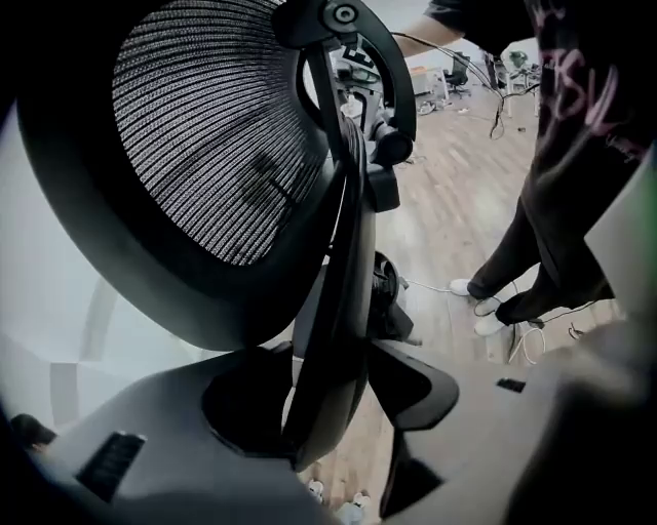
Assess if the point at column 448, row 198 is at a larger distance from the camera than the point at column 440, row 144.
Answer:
no
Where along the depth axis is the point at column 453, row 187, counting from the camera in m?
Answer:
1.44 m
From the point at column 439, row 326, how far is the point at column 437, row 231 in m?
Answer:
0.92 m
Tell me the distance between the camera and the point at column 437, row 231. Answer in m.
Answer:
1.36 m
